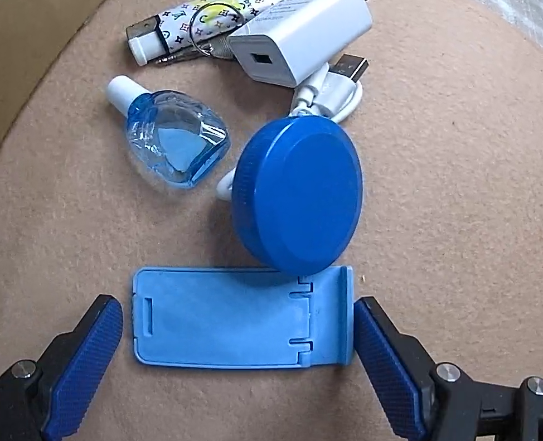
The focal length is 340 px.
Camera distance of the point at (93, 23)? about 135 millimetres
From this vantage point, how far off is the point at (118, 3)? about 138 millimetres
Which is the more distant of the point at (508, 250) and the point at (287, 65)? the point at (508, 250)
